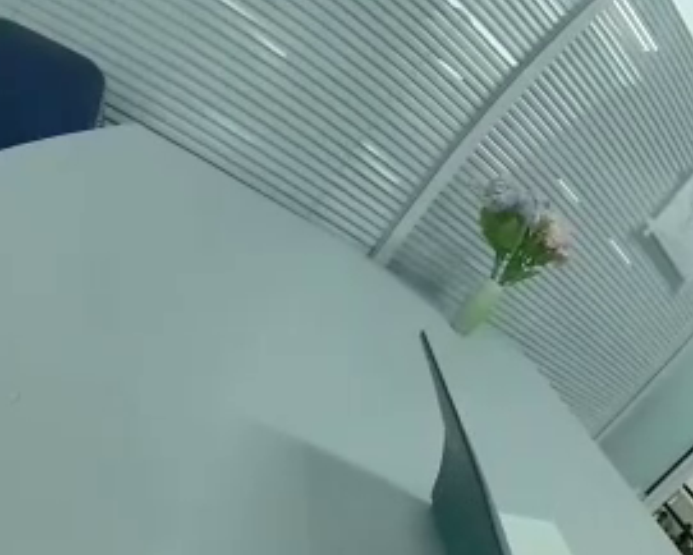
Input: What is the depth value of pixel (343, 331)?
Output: 47.8 cm.
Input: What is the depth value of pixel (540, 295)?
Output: 92.3 cm.
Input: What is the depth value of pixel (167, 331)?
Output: 31.4 cm.
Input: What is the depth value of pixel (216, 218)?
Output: 57.3 cm.
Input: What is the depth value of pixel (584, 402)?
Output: 107.0 cm.
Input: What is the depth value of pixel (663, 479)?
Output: 136.2 cm.
